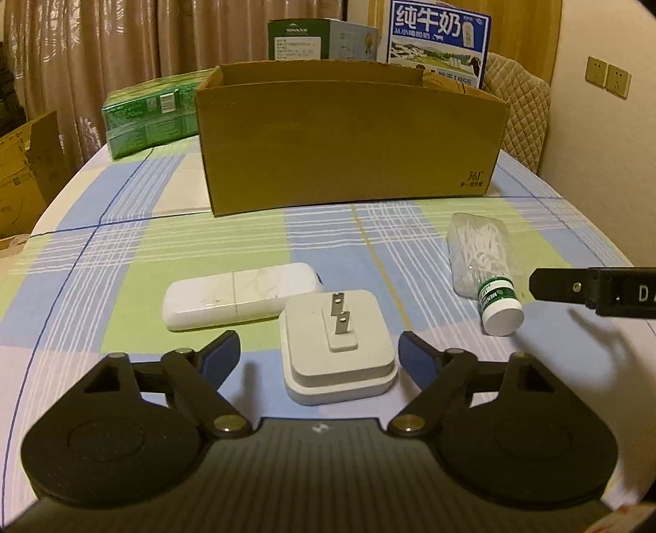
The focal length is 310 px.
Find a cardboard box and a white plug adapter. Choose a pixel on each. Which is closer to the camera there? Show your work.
Cardboard box: pixel (290, 132), depth ≈ 25.3 cm
White plug adapter: pixel (338, 350), depth ≈ 15.3 cm
Compare the depths: 15.3 < 25.3
Answer: white plug adapter
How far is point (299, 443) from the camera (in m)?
0.055
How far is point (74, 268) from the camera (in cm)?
22.9
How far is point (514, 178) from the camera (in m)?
0.414
